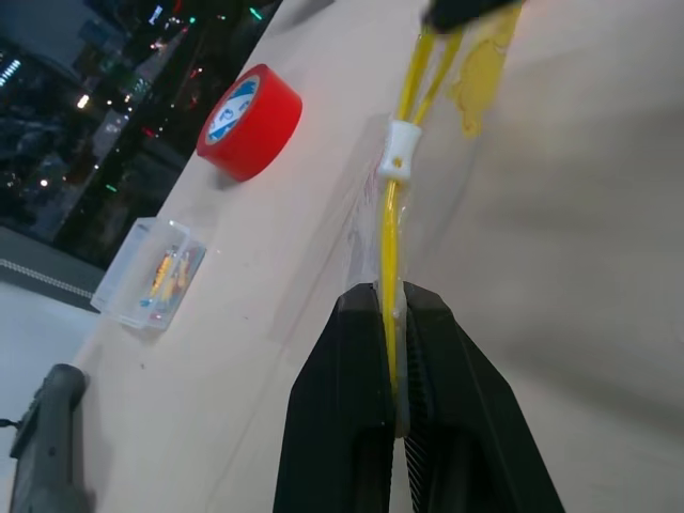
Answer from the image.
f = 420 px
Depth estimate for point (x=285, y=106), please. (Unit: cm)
39
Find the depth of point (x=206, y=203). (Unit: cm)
46
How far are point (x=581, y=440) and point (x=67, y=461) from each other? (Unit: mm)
386
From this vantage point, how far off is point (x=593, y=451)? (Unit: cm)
13
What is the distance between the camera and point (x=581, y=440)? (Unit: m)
0.13
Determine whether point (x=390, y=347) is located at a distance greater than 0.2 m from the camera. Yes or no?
no
